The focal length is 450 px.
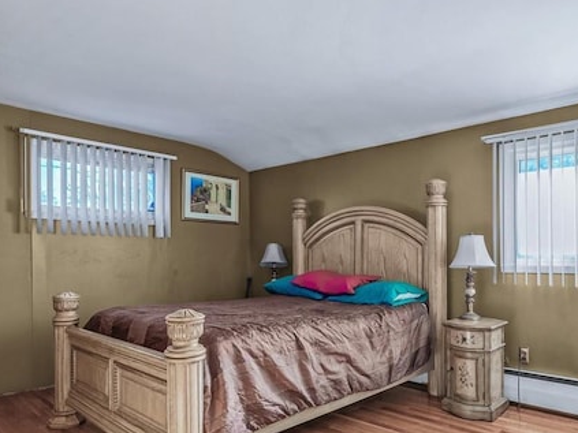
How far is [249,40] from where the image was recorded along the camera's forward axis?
2549 mm

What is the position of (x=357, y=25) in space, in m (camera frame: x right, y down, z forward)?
(0.35, -0.95, 2.34)

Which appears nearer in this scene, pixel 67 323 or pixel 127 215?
pixel 67 323

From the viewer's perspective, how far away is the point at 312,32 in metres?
2.43

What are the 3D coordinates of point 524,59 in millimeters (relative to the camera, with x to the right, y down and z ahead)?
(1363, -901, 2597)

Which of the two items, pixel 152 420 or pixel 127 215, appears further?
pixel 127 215

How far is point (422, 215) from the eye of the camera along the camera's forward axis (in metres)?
3.80

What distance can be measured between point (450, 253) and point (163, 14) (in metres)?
2.66

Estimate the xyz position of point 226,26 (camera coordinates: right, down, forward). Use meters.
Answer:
(-0.31, -0.96, 2.41)

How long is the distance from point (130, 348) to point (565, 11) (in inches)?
104

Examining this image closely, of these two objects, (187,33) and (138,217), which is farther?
(138,217)

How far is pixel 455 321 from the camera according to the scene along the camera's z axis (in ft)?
10.1

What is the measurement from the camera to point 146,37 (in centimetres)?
256

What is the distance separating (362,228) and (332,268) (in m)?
0.51

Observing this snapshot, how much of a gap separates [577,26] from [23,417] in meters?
4.07

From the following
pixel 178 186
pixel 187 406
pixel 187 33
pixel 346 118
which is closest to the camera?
pixel 187 406

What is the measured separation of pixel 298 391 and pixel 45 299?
8.44ft

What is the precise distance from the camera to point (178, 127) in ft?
14.1

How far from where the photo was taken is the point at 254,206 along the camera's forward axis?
5379 mm

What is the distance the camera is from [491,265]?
304 cm

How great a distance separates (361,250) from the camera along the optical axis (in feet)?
13.3

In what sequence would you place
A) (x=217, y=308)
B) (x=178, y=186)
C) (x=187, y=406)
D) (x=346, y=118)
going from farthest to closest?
(x=178, y=186) → (x=346, y=118) → (x=217, y=308) → (x=187, y=406)

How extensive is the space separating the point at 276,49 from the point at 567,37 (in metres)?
1.55
